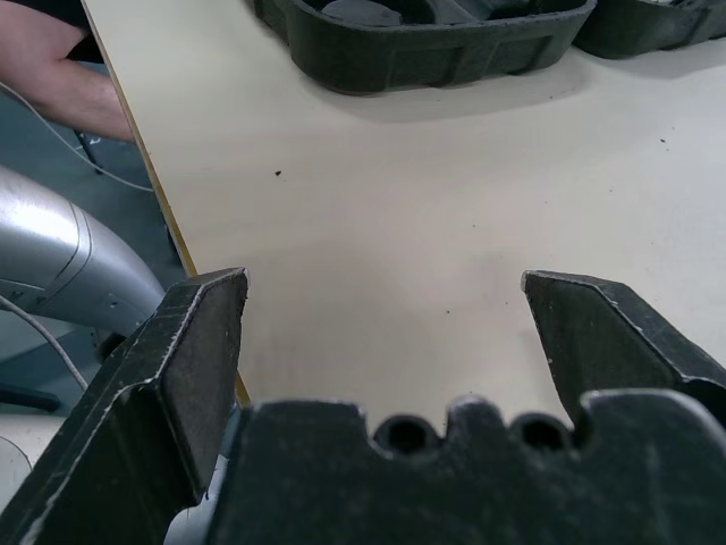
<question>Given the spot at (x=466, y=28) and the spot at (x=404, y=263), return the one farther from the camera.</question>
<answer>the spot at (x=466, y=28)</answer>
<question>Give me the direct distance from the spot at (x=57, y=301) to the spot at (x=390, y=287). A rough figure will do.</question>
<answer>around 14 inches</answer>
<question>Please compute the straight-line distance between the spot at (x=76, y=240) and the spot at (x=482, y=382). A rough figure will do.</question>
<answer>around 14 inches</answer>
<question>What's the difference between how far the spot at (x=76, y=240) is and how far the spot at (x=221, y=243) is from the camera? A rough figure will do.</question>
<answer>around 9 inches</answer>
